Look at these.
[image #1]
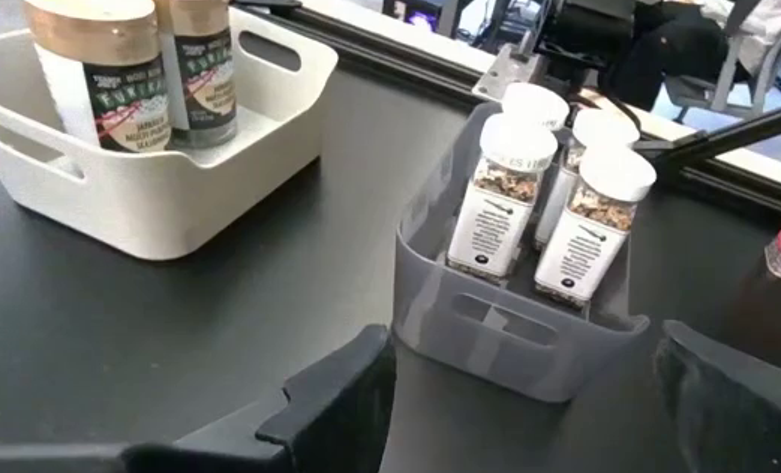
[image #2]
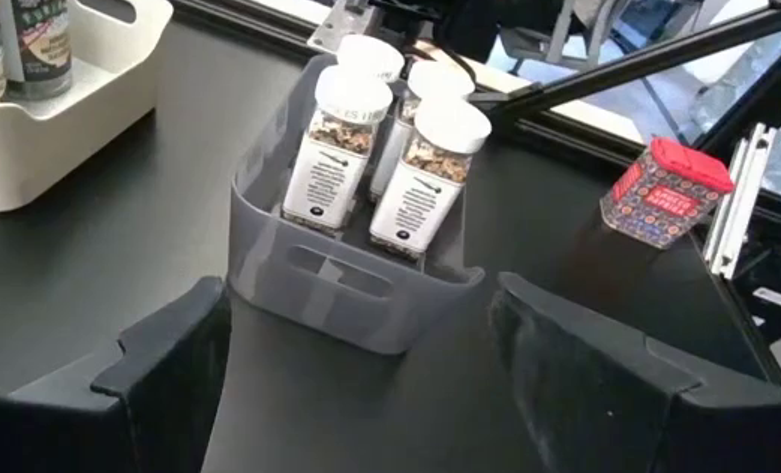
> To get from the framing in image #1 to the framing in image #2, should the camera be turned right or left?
right
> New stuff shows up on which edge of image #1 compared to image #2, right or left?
left
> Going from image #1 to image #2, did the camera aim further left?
no
